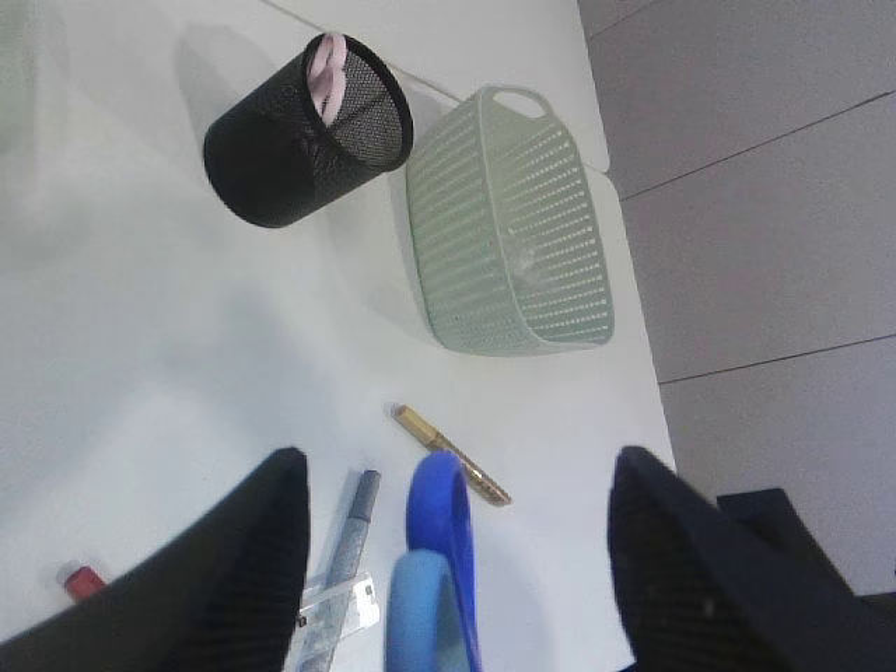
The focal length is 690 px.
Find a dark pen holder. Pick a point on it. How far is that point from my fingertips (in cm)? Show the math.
Where the fingertips would meet: at (463, 493), depth: about 12.0 cm
Dark pen holder: at (277, 164), depth: about 39.3 cm
Ahead = object depth - fingertip depth = 39.3 - 12.0 = 27.3 cm
Right of the fingertips: about -10.0 cm
Down from the fingertips: about -11.6 cm
Total distance = sqrt(ahead^2 + right^2 + down^2) = sqrt(27.3^2 + (-10.0)^2 + (-11.6)^2) = 31.3 cm
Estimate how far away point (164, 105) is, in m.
0.414
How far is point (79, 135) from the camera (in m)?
0.370
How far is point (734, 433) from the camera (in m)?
1.293
